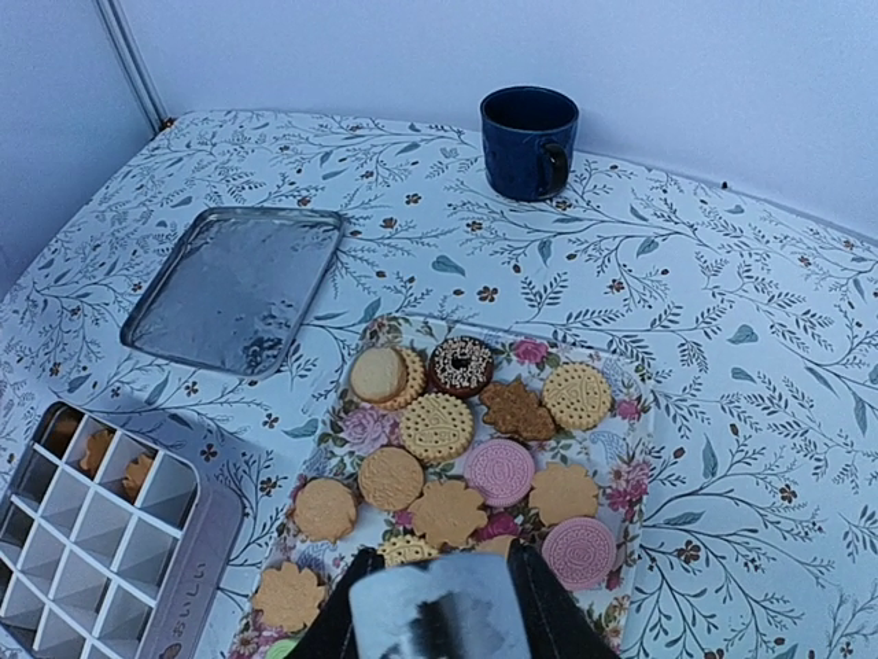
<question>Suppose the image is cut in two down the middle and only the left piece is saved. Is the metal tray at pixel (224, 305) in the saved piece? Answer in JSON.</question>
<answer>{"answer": "yes"}</answer>
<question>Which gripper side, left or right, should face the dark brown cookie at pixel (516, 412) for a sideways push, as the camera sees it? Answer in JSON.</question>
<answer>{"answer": "right"}</answer>
